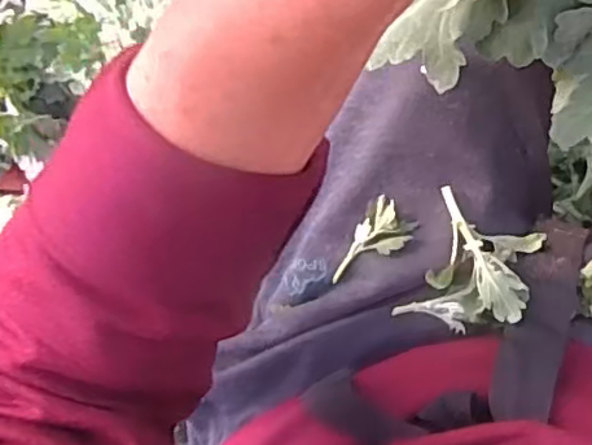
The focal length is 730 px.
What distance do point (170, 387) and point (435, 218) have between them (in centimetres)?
16.9

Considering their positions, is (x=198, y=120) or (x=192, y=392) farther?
(x=192, y=392)

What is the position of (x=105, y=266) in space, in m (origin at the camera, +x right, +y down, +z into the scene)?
(-0.059, 0.014, 0.245)

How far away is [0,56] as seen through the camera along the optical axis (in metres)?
0.613

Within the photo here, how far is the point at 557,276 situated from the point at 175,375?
0.210 m

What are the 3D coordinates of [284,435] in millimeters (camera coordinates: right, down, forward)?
(-6, 118, 408)

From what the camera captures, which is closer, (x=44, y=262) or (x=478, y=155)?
(x=44, y=262)

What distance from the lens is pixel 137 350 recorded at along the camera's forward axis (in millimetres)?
266

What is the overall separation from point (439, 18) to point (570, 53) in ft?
0.164

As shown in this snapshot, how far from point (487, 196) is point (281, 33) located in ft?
0.791

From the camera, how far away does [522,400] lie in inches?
12.63

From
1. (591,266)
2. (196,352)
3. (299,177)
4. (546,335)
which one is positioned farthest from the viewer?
(591,266)

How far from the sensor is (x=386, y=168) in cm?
39.0

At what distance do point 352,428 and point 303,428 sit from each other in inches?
1.68

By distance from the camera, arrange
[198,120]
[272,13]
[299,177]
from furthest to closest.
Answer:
1. [299,177]
2. [198,120]
3. [272,13]

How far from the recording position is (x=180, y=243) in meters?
0.245

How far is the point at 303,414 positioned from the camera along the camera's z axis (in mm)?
396

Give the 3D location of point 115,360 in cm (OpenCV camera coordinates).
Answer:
(-6.1, 4.8, 26.4)

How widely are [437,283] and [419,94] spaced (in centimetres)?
9.9

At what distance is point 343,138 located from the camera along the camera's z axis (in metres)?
0.402

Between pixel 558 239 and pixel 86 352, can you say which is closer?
pixel 86 352

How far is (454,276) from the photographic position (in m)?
0.388

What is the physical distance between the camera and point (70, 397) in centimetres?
27.2
